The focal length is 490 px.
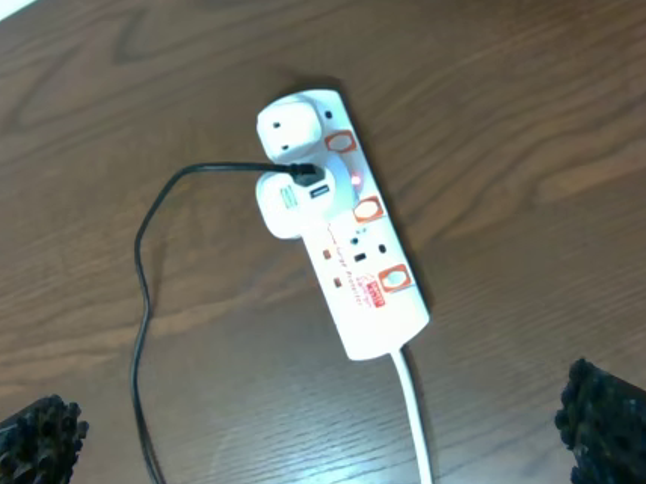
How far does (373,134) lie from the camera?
1.281 feet

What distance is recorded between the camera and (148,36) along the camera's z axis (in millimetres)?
432

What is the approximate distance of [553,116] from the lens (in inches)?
14.47

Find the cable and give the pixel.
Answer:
(142, 288)

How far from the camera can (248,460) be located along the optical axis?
39.8 cm

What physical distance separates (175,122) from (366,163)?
17.6 cm

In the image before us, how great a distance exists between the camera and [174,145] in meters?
0.423

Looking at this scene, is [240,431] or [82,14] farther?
[82,14]

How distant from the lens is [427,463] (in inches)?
14.48

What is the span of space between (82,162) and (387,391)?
0.337m

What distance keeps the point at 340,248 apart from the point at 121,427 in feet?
0.840

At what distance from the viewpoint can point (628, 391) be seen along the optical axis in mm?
80

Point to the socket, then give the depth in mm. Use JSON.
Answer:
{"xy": [340, 220], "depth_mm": 363}

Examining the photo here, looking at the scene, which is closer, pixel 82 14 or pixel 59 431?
pixel 59 431

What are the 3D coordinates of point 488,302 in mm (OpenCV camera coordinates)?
(122, 45, 369)

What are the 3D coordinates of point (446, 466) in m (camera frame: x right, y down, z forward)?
(0.091, 0.168, 0.368)

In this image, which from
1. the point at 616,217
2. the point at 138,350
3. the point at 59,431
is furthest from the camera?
the point at 138,350

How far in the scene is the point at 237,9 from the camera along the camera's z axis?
41.5cm

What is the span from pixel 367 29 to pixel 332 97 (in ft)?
0.221
